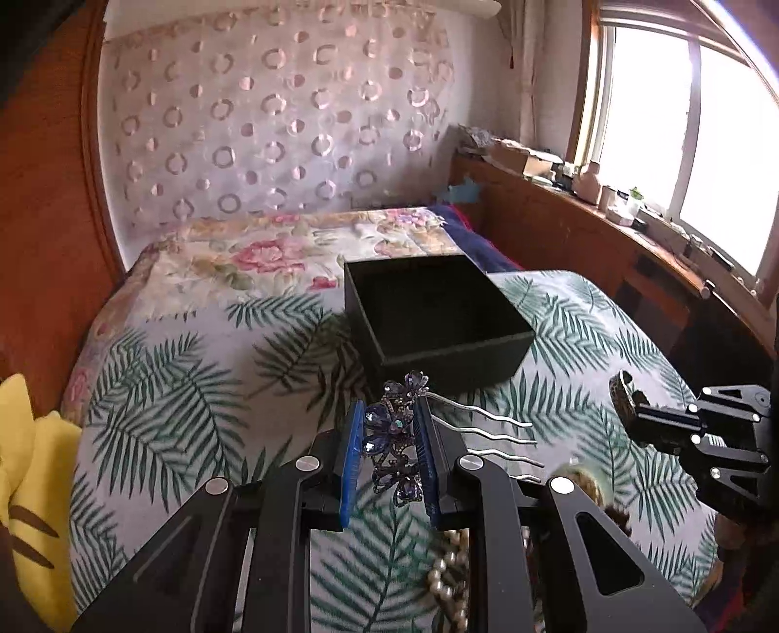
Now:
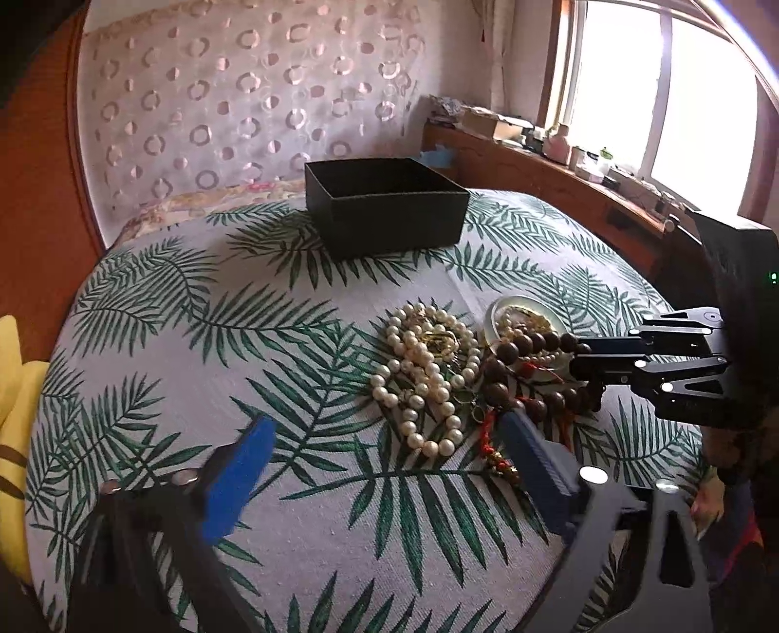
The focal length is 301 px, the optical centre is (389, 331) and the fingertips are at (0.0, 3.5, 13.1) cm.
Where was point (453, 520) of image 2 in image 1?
out of view
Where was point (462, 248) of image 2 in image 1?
[518, 382]
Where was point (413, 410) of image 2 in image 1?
[465, 602]
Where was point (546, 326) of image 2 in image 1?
[592, 492]
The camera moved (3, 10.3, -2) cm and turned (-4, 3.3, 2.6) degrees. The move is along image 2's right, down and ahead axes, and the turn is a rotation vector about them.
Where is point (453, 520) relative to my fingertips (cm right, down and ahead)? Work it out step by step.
Match in image 1: out of view, so can't triangulate
Estimated depth: about 11.2 cm
Right of the camera: about 2.9 cm
Down from the camera: about 8.4 cm
From the fingertips = (right, down, depth) - fingertips = (2.9, 8.4, 11.2) - (0.0, 3.5, 13.1) = (2.9, 4.9, -1.9) cm
Is that point where the fingertips would close? no
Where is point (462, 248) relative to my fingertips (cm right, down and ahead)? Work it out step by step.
Match in image 1: (518, 382)
Lens distortion: too large to triangulate
Estimated depth: about 27.6 cm
Right of the camera: about 7.1 cm
Down from the camera: about -8.0 cm
From the fingertips = (right, down, depth) - fingertips = (7.1, -8.0, 27.6) - (0.0, 3.5, 13.1) = (7.1, -11.5, 14.5) cm
Is that point where the fingertips would close? no
